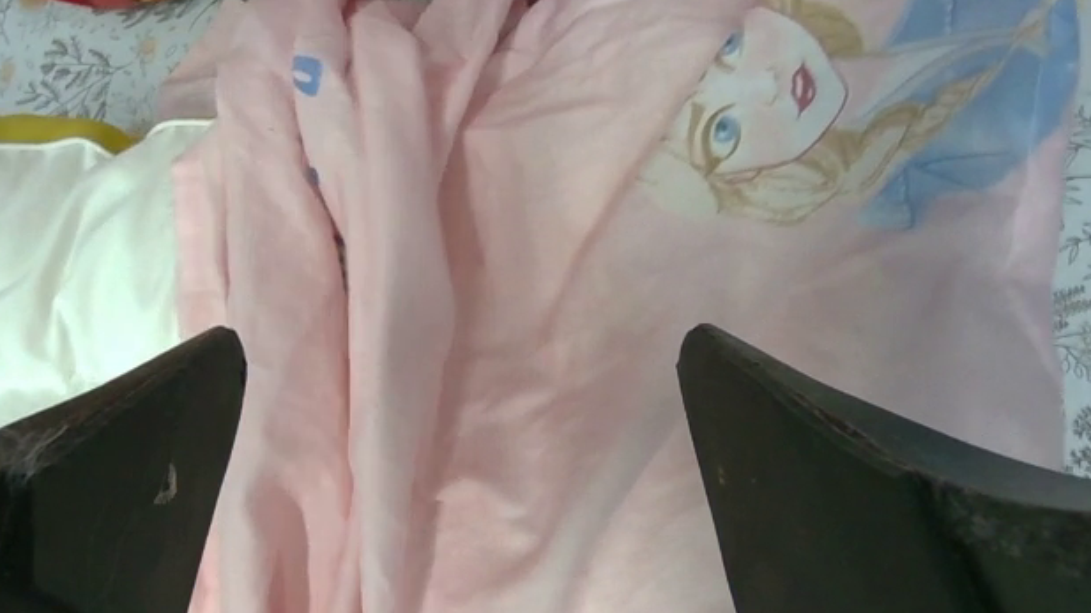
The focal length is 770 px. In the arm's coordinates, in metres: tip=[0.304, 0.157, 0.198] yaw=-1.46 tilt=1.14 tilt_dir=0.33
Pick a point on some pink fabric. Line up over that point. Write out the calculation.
Pink fabric: at (481, 136)
Spot straight below the gripper: (592, 365)
Gap right in the image ≈ -0.035 m
Gap up in the image ≈ 0.077 m
Image right, in the arm's axes = (cos(yaw), sin(yaw)) = (cos(-1.46), sin(-1.46)) = (0.111, -0.994)
Image up, in the arm's axes = (-sin(yaw), cos(yaw)) = (0.994, 0.111)
Move = gap right × image right + gap up × image up = -0.035 × (0.111, -0.994) + 0.077 × (0.994, 0.111) = (0.073, 0.043) m
Goal = tip + move = (0.304, 0.157) + (0.073, 0.043) = (0.377, 0.200) m
Length of the move = √(0.073² + 0.043²) = 0.085 m
Lined up before the move (within 0.02 m)? 0.085 ≥ 0.02, so no
